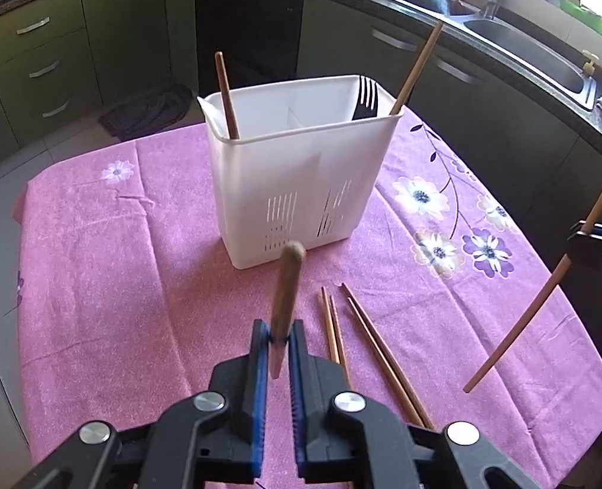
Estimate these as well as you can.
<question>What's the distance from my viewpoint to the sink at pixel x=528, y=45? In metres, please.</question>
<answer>0.828 metres, roughly.</answer>
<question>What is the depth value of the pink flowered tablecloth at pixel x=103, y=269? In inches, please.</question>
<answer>The camera is 12.6 inches from the pink flowered tablecloth at pixel x=103, y=269.</answer>
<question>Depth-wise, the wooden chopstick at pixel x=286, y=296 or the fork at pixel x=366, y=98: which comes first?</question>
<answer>The wooden chopstick.</answer>
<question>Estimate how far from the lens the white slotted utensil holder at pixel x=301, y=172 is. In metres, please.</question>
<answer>That's 0.260 metres.</answer>
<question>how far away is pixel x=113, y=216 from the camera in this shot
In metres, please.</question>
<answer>About 0.361 metres from the camera.</answer>
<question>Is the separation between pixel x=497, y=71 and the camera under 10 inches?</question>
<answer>nope</answer>
